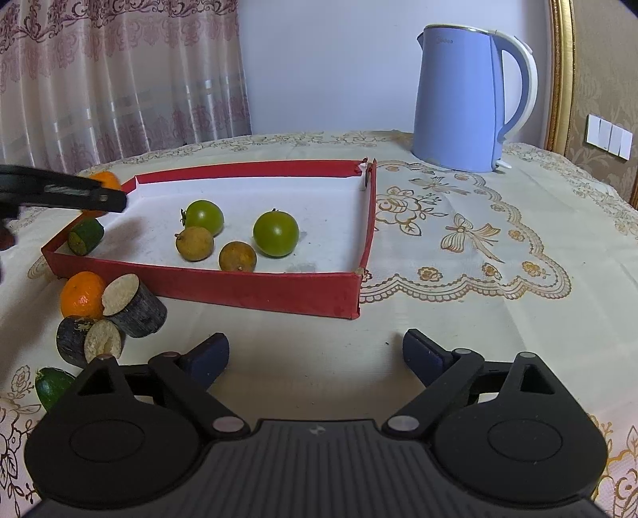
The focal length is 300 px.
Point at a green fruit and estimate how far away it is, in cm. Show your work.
Pixel: (275, 231)
Opposite edges: (253, 226), (297, 240)
Size in pixels = √((297 - 253)² + (240 - 226)²) = 46 px
Actual size ≈ 3.5 cm
Depth = focal length × actual size / size in pixels = 300 × 3.5 / 46 = 22.8 cm
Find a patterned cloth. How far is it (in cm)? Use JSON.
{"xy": [461, 245], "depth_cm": 23.4}
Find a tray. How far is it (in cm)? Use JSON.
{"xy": [329, 197], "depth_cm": 30.9}
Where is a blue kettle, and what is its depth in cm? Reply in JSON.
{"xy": [461, 128], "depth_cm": 36.8}
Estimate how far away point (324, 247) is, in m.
0.239
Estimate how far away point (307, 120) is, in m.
1.148
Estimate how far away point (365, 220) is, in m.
0.247
